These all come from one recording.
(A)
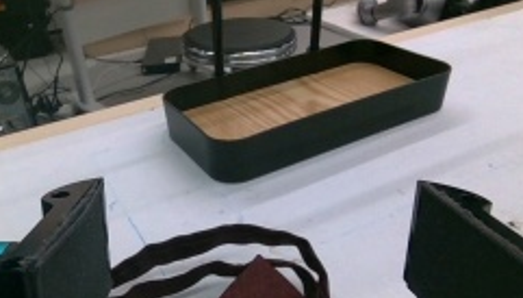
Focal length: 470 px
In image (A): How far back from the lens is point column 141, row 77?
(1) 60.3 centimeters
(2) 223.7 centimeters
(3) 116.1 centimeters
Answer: (2)
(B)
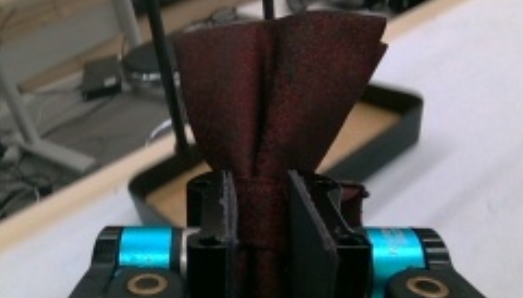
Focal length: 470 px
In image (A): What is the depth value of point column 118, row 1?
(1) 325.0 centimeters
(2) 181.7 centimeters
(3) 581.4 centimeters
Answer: (2)
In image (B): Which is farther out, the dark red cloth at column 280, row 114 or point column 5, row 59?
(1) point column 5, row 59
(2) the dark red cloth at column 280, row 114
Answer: (1)
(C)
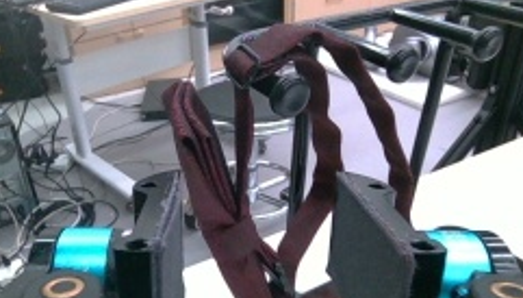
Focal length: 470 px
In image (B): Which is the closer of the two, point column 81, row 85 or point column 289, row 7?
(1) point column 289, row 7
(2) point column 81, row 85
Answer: (2)
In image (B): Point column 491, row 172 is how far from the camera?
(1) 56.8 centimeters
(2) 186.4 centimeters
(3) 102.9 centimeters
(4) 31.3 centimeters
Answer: (4)
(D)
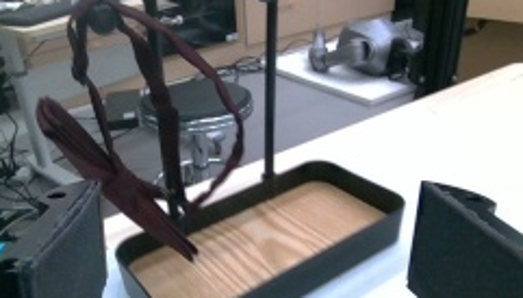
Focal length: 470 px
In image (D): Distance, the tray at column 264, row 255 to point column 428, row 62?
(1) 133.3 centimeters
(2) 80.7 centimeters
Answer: (1)
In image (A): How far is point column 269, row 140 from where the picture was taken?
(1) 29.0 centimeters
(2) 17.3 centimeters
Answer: (1)
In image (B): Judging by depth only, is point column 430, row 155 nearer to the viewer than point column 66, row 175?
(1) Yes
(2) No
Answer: (1)
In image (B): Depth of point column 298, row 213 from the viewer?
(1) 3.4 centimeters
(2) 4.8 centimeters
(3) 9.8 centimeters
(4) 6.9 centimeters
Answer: (3)
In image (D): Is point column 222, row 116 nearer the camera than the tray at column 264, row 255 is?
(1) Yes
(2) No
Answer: (2)
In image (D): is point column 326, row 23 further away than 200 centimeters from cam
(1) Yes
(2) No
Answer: (1)
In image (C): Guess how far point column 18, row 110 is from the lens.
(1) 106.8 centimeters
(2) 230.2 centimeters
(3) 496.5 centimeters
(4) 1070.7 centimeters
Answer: (2)
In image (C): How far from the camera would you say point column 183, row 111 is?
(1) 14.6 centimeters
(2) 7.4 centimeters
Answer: (1)
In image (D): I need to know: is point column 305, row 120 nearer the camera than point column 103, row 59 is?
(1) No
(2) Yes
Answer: (1)
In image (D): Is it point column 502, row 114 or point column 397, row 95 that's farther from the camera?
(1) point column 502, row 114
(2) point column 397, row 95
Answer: (2)
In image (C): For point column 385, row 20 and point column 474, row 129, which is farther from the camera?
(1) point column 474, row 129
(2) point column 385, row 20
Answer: (1)
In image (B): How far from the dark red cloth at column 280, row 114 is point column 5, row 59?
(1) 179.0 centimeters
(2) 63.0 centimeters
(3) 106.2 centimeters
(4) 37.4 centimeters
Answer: (1)
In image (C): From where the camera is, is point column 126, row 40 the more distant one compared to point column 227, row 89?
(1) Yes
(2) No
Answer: (1)
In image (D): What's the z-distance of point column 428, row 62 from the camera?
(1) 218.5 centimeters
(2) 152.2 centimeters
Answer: (2)
